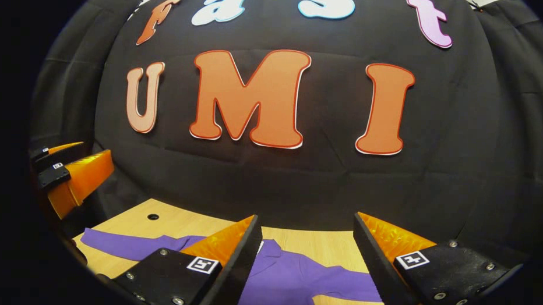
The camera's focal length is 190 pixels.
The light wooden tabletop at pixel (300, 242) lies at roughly 60.1 cm from the camera.
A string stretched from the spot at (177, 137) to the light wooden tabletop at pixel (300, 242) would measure 59.9 cm.
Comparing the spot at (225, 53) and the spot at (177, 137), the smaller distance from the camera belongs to the spot at (225, 53).
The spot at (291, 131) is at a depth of 51.4 cm.
